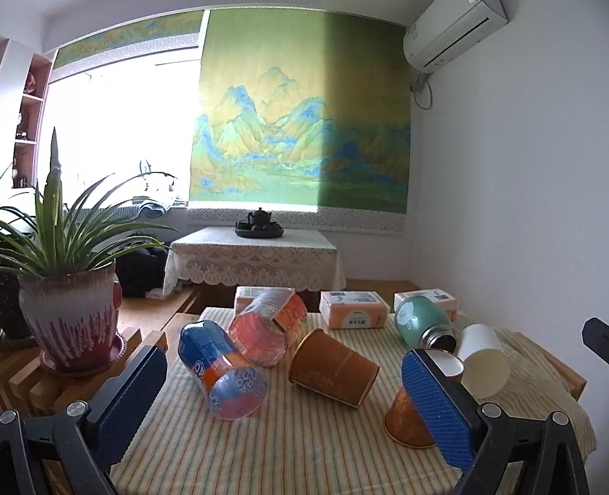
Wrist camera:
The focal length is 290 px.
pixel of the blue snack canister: (220, 376)
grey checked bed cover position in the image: not found
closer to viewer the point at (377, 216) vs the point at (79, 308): the point at (79, 308)
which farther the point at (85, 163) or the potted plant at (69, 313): the point at (85, 163)
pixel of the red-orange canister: (267, 325)
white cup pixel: (483, 360)
